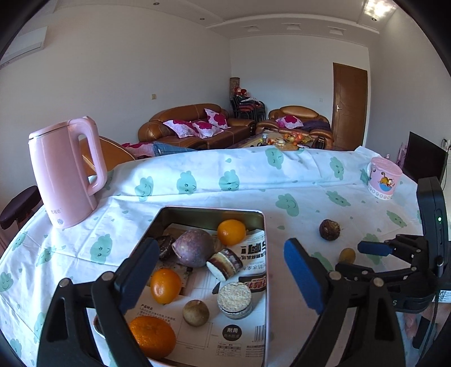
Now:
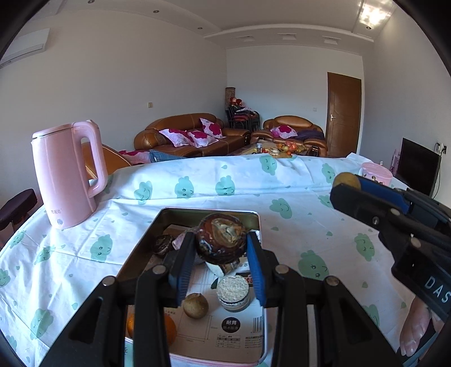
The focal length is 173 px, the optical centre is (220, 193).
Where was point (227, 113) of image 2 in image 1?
[232, 103]
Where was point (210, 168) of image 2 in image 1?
[214, 162]
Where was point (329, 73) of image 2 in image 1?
[334, 64]
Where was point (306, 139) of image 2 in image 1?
[312, 130]
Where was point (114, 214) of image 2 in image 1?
[114, 212]
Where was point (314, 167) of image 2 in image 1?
[322, 161]
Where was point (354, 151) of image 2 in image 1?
[361, 143]
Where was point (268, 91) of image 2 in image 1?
[273, 81]
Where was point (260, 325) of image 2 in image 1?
[262, 334]
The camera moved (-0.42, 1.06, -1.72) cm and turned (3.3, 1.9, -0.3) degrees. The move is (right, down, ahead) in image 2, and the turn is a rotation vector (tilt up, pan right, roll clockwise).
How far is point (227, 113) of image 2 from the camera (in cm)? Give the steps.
Match in image 1: (232, 103)
Lens distortion: too large to triangulate
Depth by eye ≈ 379.9 cm
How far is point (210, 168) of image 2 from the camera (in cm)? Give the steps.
Match in image 1: (214, 162)
Lens distortion: small
Corrected for the turn = (214, 162) rotated by (-3.3, -1.9, 0.3) degrees = (208, 172)
Disparity in y = 172 - 168 = 4 px, too small to triangulate
Depth by eye ≈ 39.9 cm
